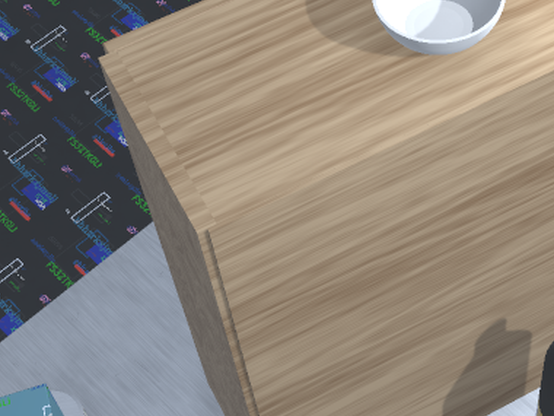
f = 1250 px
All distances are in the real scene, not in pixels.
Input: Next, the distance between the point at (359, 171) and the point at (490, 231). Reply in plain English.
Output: I'd say 8.5 inches.
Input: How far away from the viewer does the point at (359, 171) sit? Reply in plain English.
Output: About 36.9 inches.
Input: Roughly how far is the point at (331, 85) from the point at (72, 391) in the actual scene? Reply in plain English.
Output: It comes to 27.0 inches.
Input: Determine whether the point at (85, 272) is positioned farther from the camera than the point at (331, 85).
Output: Yes.
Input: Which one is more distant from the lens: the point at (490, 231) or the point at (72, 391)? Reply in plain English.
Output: The point at (72, 391), it's more distant.
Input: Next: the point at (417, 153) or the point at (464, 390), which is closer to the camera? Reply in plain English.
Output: It's the point at (417, 153).
